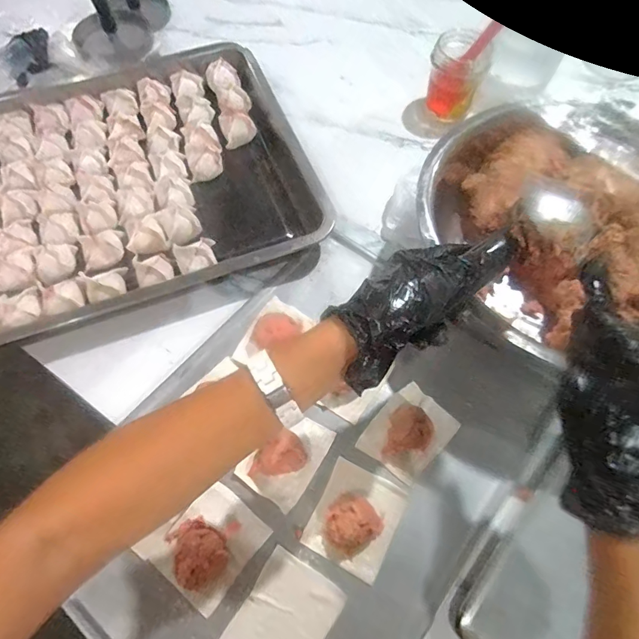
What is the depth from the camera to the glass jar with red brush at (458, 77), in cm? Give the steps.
Opposite edges: (498, 23), (438, 119)
Actual size parallel to the image plane: about 15.8 cm
Size in the image = sqrt((498 - 438)^2 + (119 - 23)^2) = 113 px
Focal length: about 440 px
Depth = focal length * actual size / size in the image = 440 * 15.8 / 113 = 61.5 cm
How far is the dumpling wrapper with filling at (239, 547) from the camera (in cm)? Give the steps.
Opposite edges: (246, 504), (177, 588)
Actual size parallel to the image plane: about 9.4 cm
Size in the image = sqrt((246 - 177)^2 + (588 - 504)^2) = 109 px
Depth = focal length * actual size / size in the image = 440 * 9.4 / 109 = 37.9 cm
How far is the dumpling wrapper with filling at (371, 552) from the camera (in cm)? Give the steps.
Opposite edges: (381, 476), (339, 566)
Actual size parallel to the image plane: about 8.9 cm
Size in the image = sqrt((381 - 339)^2 + (566 - 476)^2) = 99 px
Depth = focal length * actual size / size in the image = 440 * 8.9 / 99 = 39.6 cm
